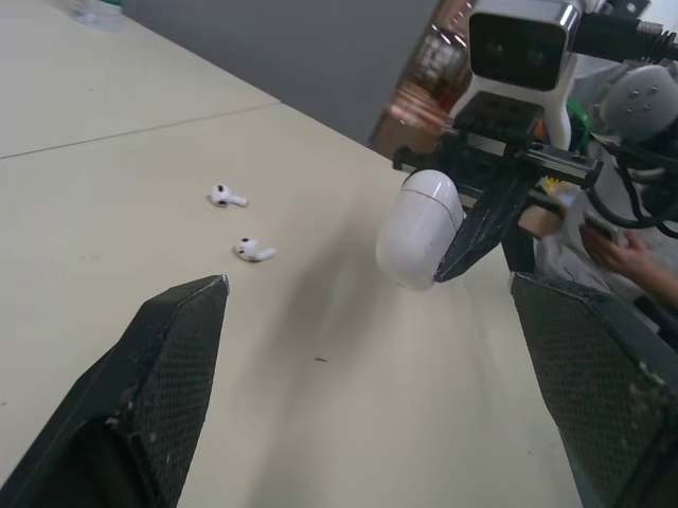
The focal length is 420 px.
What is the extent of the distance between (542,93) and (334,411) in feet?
0.592

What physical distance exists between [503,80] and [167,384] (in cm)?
18.7

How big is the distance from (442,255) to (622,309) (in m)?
0.090

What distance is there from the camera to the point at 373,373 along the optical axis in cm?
24.3

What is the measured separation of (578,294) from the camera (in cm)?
7.7

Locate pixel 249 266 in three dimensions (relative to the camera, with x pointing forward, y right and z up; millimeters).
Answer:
(275, -59, -7)

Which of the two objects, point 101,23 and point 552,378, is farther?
point 101,23

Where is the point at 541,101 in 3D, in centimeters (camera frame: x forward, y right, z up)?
(19.5, 9.5, 7.2)

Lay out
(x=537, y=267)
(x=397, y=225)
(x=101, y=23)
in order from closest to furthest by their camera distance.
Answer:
(x=397, y=225)
(x=101, y=23)
(x=537, y=267)

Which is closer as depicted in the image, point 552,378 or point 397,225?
point 552,378

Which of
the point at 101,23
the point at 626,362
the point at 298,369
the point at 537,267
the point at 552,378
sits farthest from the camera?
the point at 537,267

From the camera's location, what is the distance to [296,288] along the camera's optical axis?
27.6 centimetres

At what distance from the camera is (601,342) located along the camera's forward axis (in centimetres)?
6.9

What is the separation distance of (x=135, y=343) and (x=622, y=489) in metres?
0.079

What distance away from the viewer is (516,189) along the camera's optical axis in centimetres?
18.9

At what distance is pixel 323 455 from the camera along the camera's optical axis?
0.185m

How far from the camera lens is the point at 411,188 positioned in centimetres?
17.1

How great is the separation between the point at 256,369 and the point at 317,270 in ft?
0.365

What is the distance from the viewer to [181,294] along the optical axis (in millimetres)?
80

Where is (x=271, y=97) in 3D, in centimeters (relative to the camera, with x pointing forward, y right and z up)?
(65.0, -10.5, 24.5)

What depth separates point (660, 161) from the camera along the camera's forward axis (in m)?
0.275

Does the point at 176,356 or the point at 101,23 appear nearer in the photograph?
the point at 176,356

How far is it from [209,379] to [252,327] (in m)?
0.145
